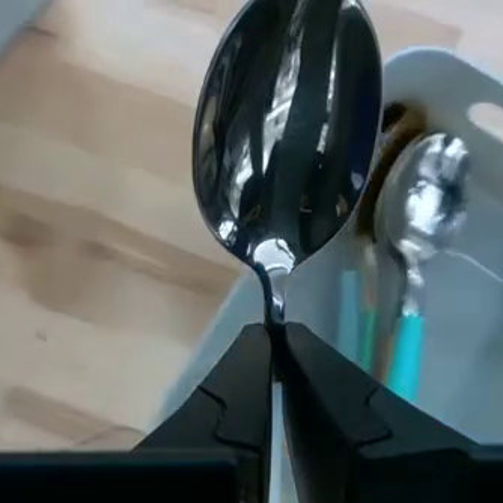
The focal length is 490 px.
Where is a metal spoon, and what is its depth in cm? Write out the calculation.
Location: (288, 128)
Opposite edges: (193, 138), (368, 167)
Size in pixels = sqrt((368 - 193)^2 + (167 - 138)^2) = 177 px
True size: about 3.9 cm
Distance = focal length * true size / size in pixels = 490 * 3.9 / 177 = 10.8 cm
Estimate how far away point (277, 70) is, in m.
0.102
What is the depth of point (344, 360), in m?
0.085
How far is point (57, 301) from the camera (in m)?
0.272
